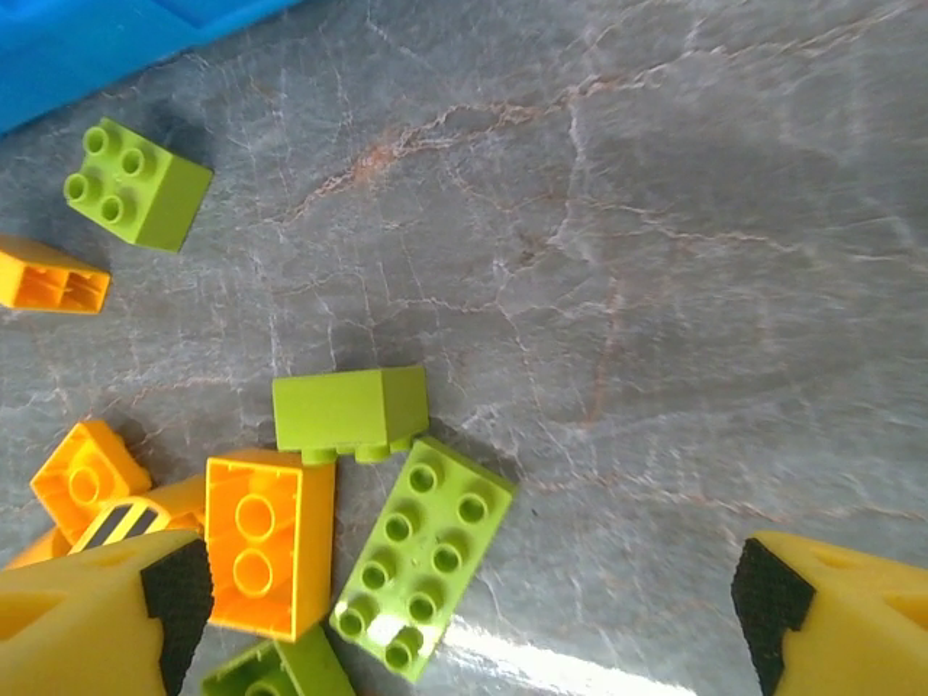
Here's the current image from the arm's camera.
Q1. With pixel x growing to the right, is the x of the slim orange brick at <268, 503> minus the x of the small green block at <440, 521> negative or positive?
A1. Negative.

Q2. A tool is carried from the small green block at <440, 521> straight over to the slim orange brick at <268, 503>. Does it head right or left in the picture?
A2. Left.

